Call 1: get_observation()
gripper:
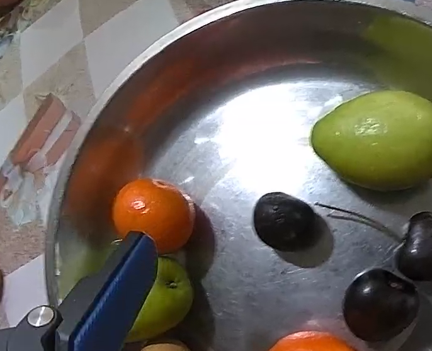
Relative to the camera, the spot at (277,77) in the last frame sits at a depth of 18.2 cm.
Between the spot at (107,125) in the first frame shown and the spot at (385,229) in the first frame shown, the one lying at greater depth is the spot at (107,125) in the first frame shown.
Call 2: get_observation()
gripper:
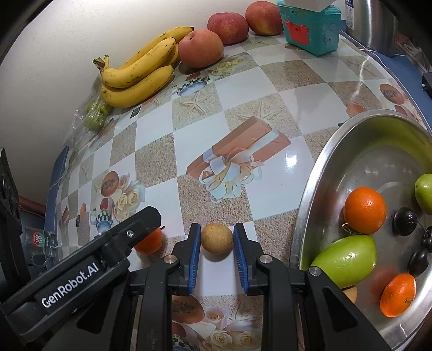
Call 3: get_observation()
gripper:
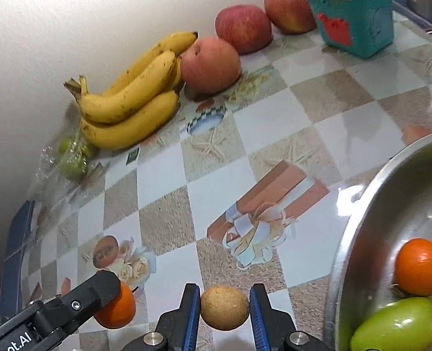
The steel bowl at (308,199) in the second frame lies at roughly 9.3 cm from the camera.
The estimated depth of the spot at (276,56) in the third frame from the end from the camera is 17.7 cm.
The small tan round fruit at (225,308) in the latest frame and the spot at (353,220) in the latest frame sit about 8.8 cm from each other.
